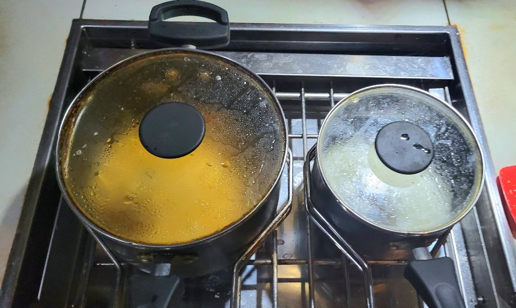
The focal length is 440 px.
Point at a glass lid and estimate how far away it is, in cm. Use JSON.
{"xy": [181, 125], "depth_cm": 45.6}
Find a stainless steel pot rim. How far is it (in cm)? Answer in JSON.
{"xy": [164, 245], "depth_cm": 41.8}
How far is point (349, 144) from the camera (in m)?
0.50
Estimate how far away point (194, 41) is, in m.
0.53
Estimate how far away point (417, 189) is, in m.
0.47
